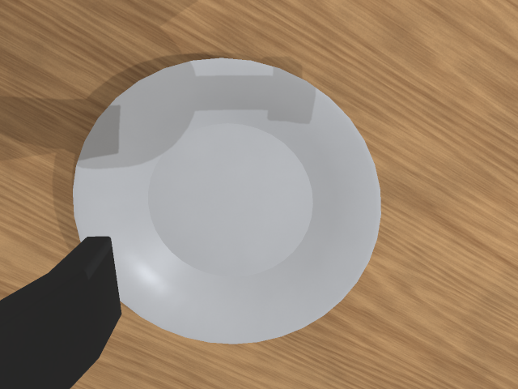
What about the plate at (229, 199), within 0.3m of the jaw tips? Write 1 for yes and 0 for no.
1

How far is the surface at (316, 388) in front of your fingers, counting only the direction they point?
approx. 0.189m

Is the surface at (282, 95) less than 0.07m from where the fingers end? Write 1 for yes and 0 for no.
0

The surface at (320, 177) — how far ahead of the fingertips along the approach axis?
approx. 0.181m

